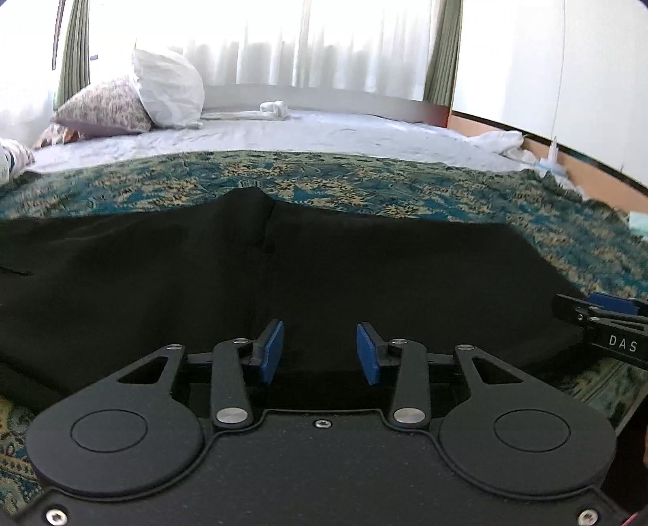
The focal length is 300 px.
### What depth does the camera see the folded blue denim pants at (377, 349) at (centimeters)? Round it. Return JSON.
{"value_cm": null}

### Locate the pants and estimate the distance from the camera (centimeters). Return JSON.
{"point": [324, 275], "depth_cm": 24}

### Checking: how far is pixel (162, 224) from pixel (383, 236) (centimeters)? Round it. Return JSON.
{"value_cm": 22}

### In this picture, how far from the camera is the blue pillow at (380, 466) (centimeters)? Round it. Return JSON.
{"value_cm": null}

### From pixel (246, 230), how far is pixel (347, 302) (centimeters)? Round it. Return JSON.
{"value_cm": 12}

